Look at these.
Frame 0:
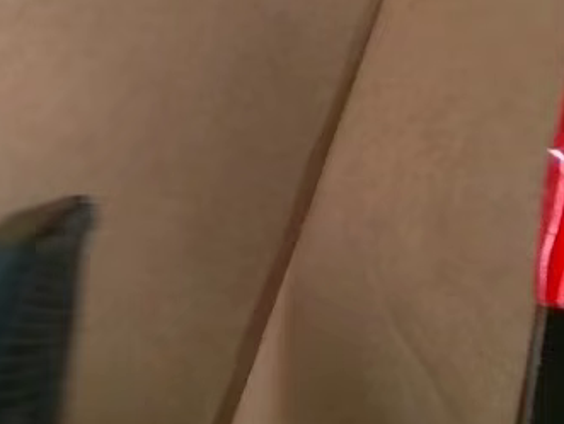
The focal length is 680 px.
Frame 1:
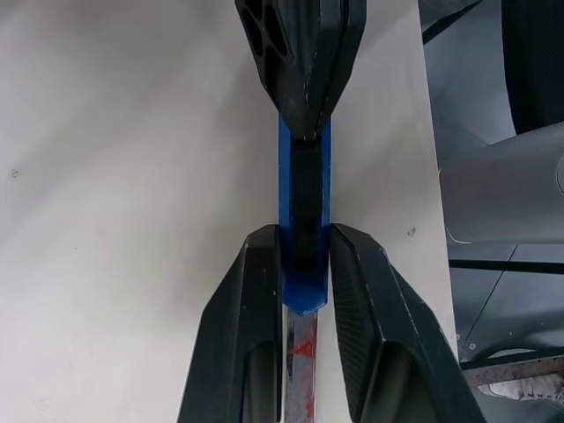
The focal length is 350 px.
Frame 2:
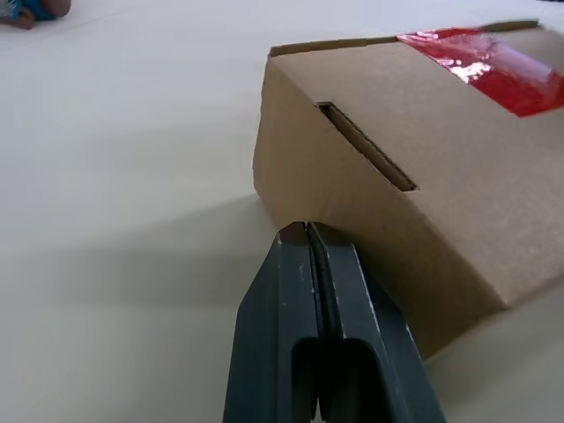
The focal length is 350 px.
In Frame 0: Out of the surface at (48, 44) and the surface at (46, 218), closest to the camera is the surface at (46, 218).
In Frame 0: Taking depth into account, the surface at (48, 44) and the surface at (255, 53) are 4.7 centimeters apart.
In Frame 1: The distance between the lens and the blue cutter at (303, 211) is 9.7 centimeters.
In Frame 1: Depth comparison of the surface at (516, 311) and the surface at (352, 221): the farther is the surface at (516, 311).
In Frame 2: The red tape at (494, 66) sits 11.9 centimeters from the camera.
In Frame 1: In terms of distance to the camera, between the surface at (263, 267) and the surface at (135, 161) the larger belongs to the surface at (135, 161).
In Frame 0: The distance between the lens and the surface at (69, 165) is 14.0 centimeters.
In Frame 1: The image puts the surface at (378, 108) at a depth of 10.6 centimeters.
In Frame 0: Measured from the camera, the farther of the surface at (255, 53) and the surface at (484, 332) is the surface at (255, 53).
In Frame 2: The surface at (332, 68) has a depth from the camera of 10.4 centimeters.
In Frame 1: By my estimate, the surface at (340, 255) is 8.7 centimeters from the camera.
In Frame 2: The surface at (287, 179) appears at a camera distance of 11.1 centimeters.
